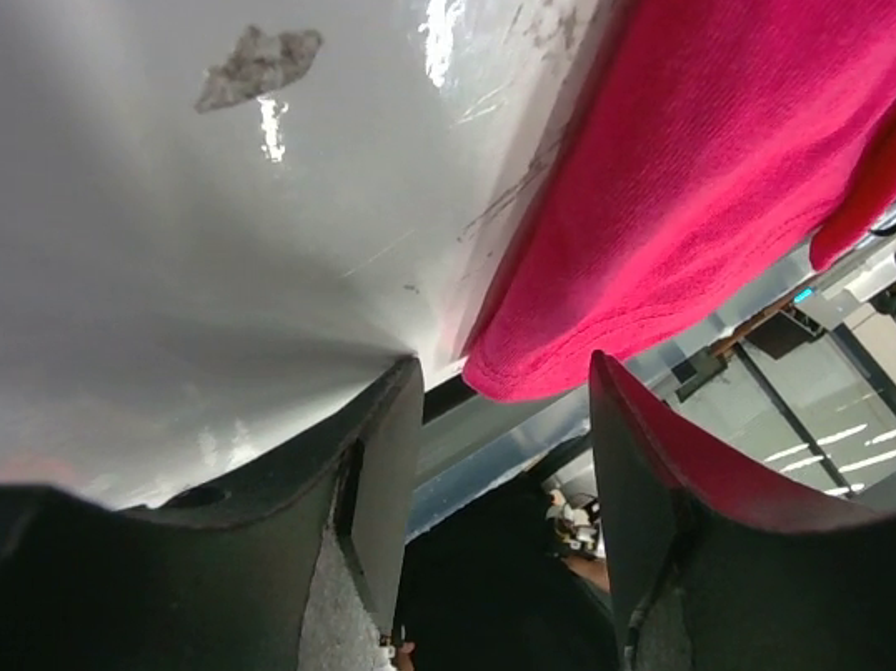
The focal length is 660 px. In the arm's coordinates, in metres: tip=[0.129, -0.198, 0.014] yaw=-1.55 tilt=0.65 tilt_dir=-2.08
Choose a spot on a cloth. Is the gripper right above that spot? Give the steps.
Cloth: pixel (818, 34)
Where the gripper would land: (493, 357)
Error right in the picture ≈ 0.045 m
Error up in the picture ≈ 0.082 m
Picture right, in the arm's axes = (cos(yaw), sin(yaw)) = (cos(-1.55), sin(-1.55)) = (0.021, -1.000)
Picture up, in the arm's axes = (-sin(yaw), cos(yaw)) = (1.000, 0.021)
Move = error right · picture right + error up · picture up = 0.045 · (0.021, -1.000) + 0.082 · (1.000, 0.021) = (0.083, -0.043) m
New position = tip + move = (0.129, -0.198) + (0.083, -0.043) = (0.212, -0.241) m
Length of the move = √(0.083² + (-0.043)²) = 0.093 m
Lined up (within 0.02 m)? 0.093 ≥ 0.02, so no
